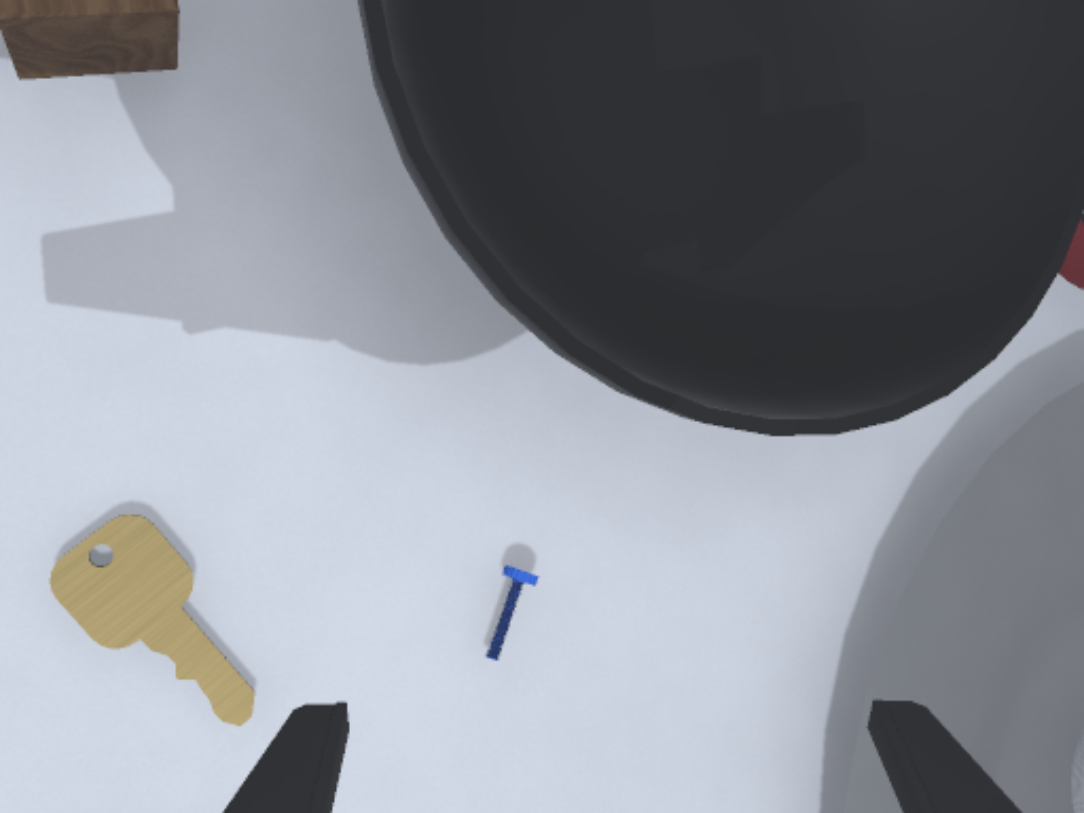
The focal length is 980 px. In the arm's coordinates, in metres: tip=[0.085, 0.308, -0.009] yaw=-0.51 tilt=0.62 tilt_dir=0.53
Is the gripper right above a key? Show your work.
Key: at (147, 608)
Going straight down, the gripper lands at: (428, 613)
Error right in the image ≈ -0.053 m
Error up in the image ≈ 0.004 m
Image right, in the arm's axes = (cos(yaw), sin(yaw)) = (cos(-0.51), sin(-0.51)) = (0.873, -0.488)
Image up, in the arm's axes = (-sin(yaw), cos(yaw)) = (0.488, 0.873)
Move = error right × image right + error up × image up = -0.053 × (0.873, -0.488) + 0.004 × (0.488, 0.873) = (-0.044, 0.029) m
Goal = tip + move = (0.085, 0.308) + (-0.044, 0.029) = (0.041, 0.337) m
Length of the move = √((-0.044)² + 0.029²) = 0.053 m
Lined up (within 0.02 m)? 0.053 ≥ 0.02, so no
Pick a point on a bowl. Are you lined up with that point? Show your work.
Bowl: at (750, 187)
Going straight down, the gripper lands at: (428, 613)
Error right in the image ≈ 0.073 m
Error up in the image ≈ 0.093 m
Image right, in the arm's axes = (cos(yaw), sin(yaw)) = (cos(-0.51), sin(-0.51)) = (0.873, -0.488)
Image up, in the arm's axes = (-sin(yaw), cos(yaw)) = (0.488, 0.873)
Move = error right × image right + error up × image up = 0.073 × (0.873, -0.488) + 0.093 × (0.488, 0.873) = (0.109, 0.046) m
Goal = tip + move = (0.085, 0.308) + (0.109, 0.046) = (0.194, 0.354) m
Length of the move = √(0.109² + 0.046²) = 0.118 m
Lined up (within 0.02 m)? 0.118 ≥ 0.02, so no
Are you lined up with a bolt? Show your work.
Bolt: at (509, 608)
Going straight down, the gripper lands at: (428, 613)
Error right in the image ≈ 0.015 m
Error up in the image ≈ 0.002 m
Image right, in the arm's axes = (cos(yaw), sin(yaw)) = (cos(-0.51), sin(-0.51)) = (0.873, -0.488)
Image up, in the arm's axes = (-sin(yaw), cos(yaw)) = (0.488, 0.873)
Move = error right × image right + error up × image up = 0.015 × (0.873, -0.488) + 0.002 × (0.488, 0.873) = (0.014, -0.006) m
Goal = tip + move = (0.085, 0.308) + (0.014, -0.006) = (0.099, 0.302) m
Length of the move = √(0.014² + (-0.006)²) = 0.015 m
Lined up (within 0.02 m)? 0.015 < 0.02, so yes
